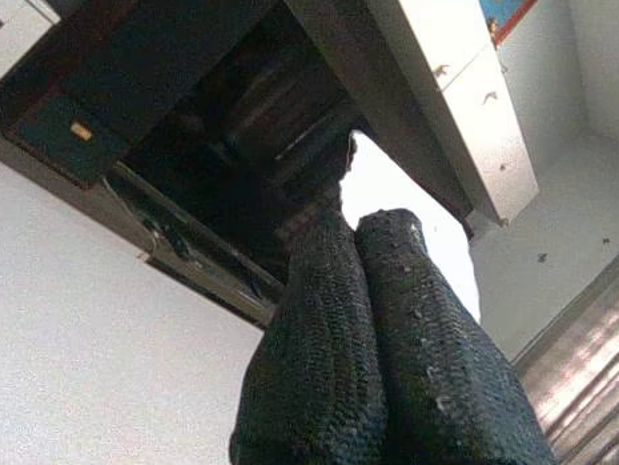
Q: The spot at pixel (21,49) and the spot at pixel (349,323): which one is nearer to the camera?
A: The spot at pixel (349,323).
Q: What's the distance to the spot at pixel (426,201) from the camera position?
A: 13.7 cm.
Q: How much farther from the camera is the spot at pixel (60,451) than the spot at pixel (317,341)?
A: 29.5 cm.
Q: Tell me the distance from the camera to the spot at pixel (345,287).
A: 6.9 cm.
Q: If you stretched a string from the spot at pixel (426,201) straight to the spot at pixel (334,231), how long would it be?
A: 6.2 cm.
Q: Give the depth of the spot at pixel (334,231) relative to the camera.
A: 8.1 cm.
